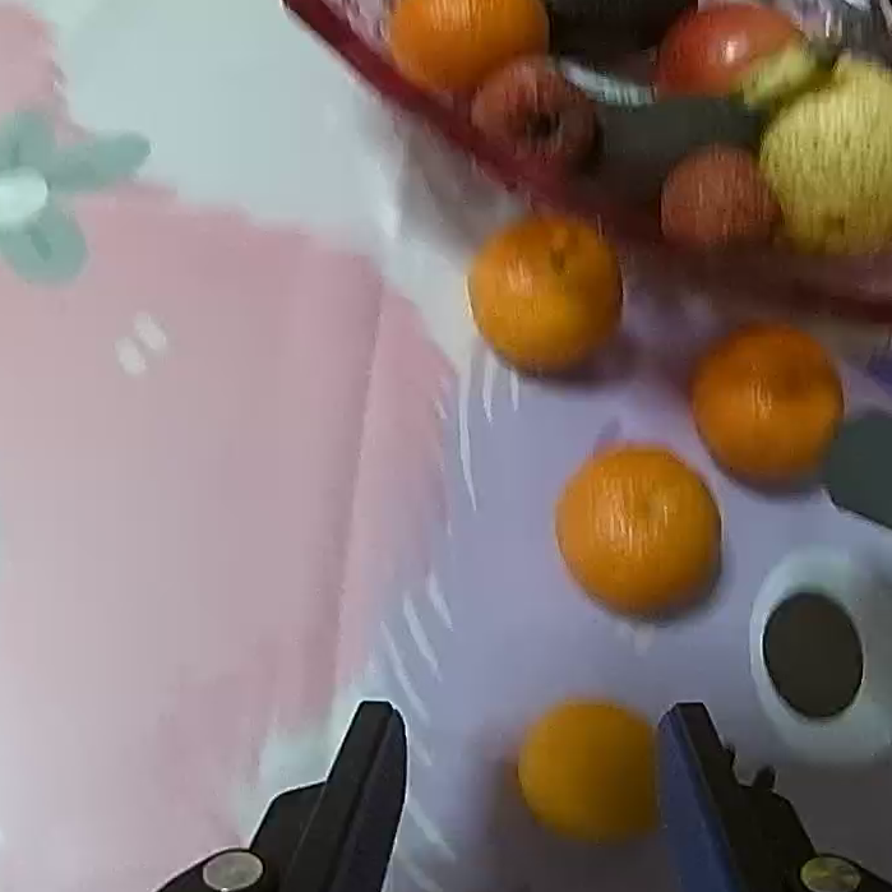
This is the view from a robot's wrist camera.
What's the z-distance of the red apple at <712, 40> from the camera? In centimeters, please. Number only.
22.4
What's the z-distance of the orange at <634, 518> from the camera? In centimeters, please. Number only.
17.6
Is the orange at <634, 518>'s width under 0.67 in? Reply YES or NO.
NO
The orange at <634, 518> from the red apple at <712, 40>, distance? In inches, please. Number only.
6.9
